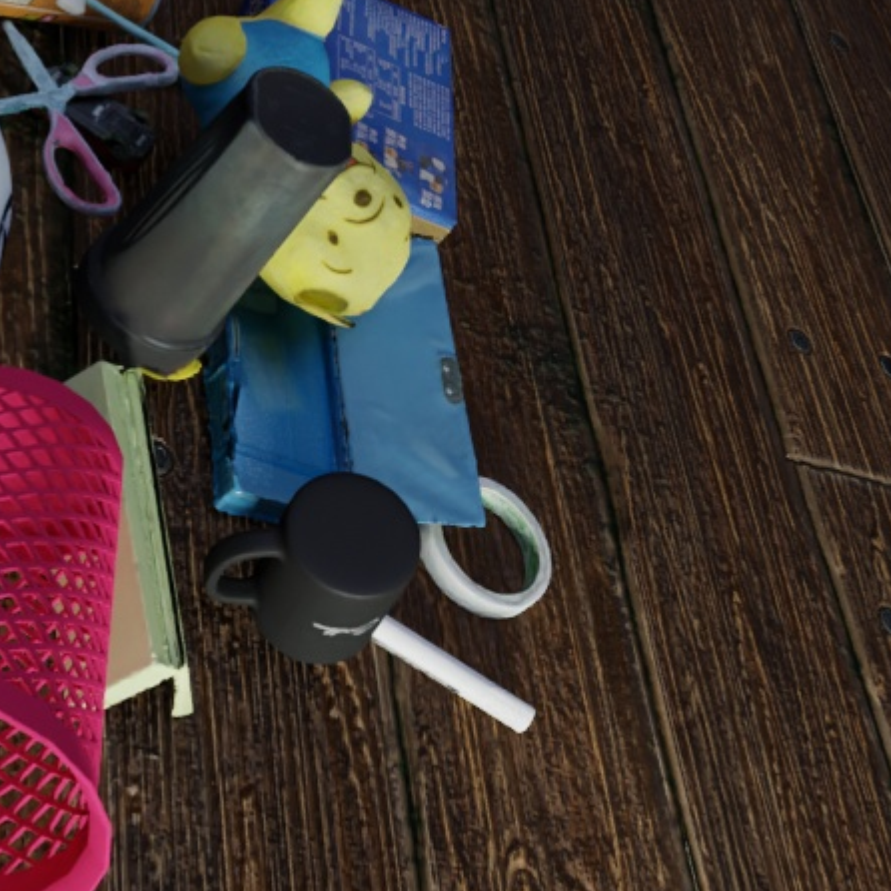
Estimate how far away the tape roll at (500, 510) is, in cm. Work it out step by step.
Edge pixels: (428, 523), (504, 619)
Physical span across the view ≈ 7.8 cm
Span in the image = sqrt((504 - 428)^2 + (619 - 523)^2) = 122 px
Focal length ≈ 1830 px
Distance from the camera = focal length * physical span / span in the image = 1830 * 7.8 / 122 = 117.0 cm
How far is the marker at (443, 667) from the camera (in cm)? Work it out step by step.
Edge pixels: (376, 625), (531, 725)
Physical span across the view ≈ 10.9 cm
Span in the image = sqrt((531 - 376)^2 + (725 - 625)^2) = 184 px
Distance from the camera = focal length * physical span / span in the image = 1830 * 10.9 / 184 = 108.4 cm
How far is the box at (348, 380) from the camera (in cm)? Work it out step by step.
Edge pixels: (419, 239), (419, 523)
Physical span across the view ≈ 18.2 cm
Span in the image = 523 - 239 = 284 px
Distance from the camera = focal length * physical span / span in the image = 1830 * 18.2 / 284 = 117.3 cm
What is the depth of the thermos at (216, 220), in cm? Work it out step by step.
Edge pixels: (341, 101), (107, 349)
Physical span across the view ≈ 19.8 cm
Span in the image = sqrt((341 - 107)^2 + (349 - 101)^2) = 341 px
Distance from the camera = focal length * physical span / span in the image = 1830 * 19.8 / 341 = 106.3 cm
